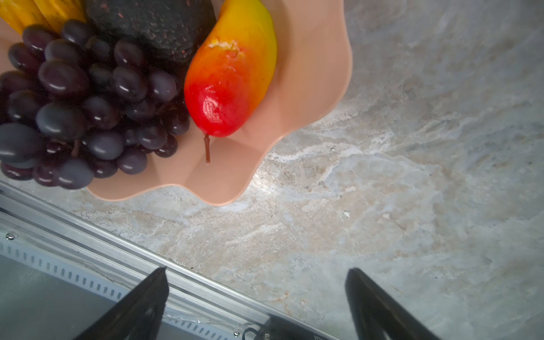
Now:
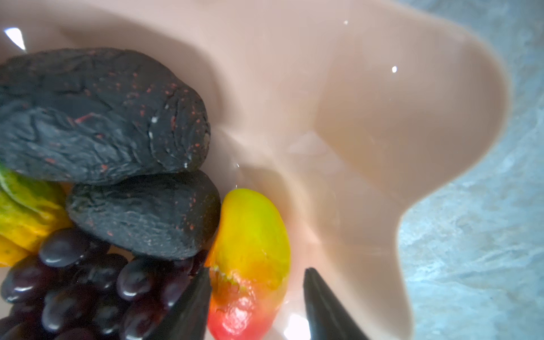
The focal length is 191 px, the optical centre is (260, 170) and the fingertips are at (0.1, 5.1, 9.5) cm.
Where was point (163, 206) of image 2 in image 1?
out of view
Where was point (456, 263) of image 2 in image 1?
[403, 134]
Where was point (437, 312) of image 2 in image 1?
[387, 192]
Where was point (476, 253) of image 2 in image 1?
[419, 124]
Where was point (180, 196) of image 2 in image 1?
out of view
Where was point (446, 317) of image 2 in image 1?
[394, 197]
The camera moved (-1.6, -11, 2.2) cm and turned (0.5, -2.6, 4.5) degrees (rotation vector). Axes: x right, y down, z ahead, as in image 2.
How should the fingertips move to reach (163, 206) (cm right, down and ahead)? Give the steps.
Match in image 1: out of view, so can't triangulate
Depth: about 8.6 cm
Right of the camera = (x - centre x) * depth / focal length = (163 - 260) * 8.6 / 191 = -4.4 cm
Down from the camera = (y - centre y) * depth / focal length = (206 - 170) * 8.6 / 191 = 1.6 cm
From the fingertips = (right, down, depth) - fingertips = (-4.4, 1.6, 8.6) - (0.1, 5.1, 9.5) = (-4.5, -3.5, -0.9) cm
Between the fingers? no
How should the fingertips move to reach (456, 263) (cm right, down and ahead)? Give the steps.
Match in image 1: (403, 134)
Lens distortion: small
With the camera's turn undone = (403, 134) rotated by (-0.5, 2.6, -4.5) degrees = (413, 123)
Disparity in y = 123 - 263 = -140 px
Pixels from centre = 123 - 170 = -47 px
Depth = (focal length * move down - pixels from centre * move ahead) / disparity = (191 * (-11) - (-47) * 2.2) / (-140) = (-2101 - (-103.4)) / (-140) = -1997.6 / (-140) = 14.3 cm
Right of the camera: about 14.8 cm
Down from the camera: about 6.5 cm
From the fingertips = (right, down, depth) - fingertips = (14.8, 6.5, 14.3) - (0.1, 5.1, 9.5) = (14.7, 1.4, 4.8) cm
Between the fingers? no
